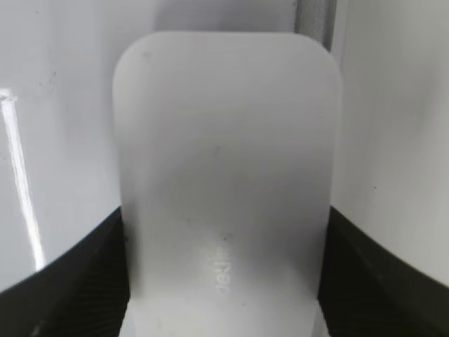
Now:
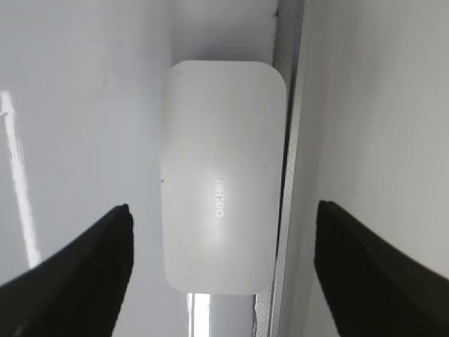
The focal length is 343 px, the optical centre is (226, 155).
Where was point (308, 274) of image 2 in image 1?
hidden
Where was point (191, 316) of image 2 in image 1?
out of view
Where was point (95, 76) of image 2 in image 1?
[53, 68]
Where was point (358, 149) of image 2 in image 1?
[409, 163]
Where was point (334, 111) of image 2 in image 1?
[378, 111]
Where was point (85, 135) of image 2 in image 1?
[44, 148]
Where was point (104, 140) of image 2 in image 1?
[69, 155]
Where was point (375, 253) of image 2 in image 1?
on the gripper
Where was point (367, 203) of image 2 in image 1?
[418, 233]
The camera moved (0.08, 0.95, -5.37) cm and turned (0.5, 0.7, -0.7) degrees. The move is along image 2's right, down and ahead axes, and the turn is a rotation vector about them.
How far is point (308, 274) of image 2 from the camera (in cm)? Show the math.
In image 1: hidden, so can't triangulate
Depth ≈ 24.5 cm
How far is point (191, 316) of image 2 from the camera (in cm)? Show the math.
In image 1: out of view, so can't triangulate
Depth ≈ 25.1 cm
